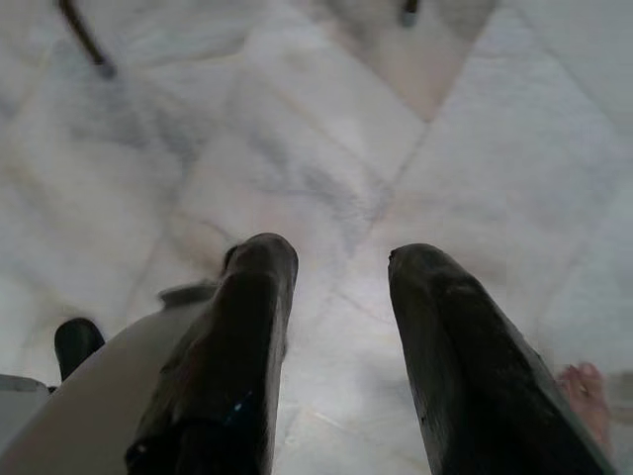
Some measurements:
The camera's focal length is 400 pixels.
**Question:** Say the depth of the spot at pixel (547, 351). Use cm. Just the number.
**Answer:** 69.8

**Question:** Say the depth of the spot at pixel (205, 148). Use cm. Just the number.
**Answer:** 64.3

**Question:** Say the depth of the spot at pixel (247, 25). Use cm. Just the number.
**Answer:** 63.9

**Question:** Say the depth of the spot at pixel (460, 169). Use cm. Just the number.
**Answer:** 67.1

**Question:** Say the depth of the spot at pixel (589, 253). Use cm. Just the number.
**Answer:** 69.6

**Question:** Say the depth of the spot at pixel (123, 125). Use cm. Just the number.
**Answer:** 63.4

